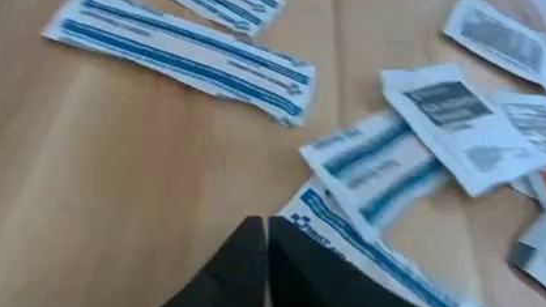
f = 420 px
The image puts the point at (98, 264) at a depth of 93 mm.
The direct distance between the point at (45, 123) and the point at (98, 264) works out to 43 mm.
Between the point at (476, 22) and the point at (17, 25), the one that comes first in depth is the point at (17, 25).
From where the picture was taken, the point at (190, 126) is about 126 mm away.
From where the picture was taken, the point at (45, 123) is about 109 mm away.
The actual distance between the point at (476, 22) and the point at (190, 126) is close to 172 mm.
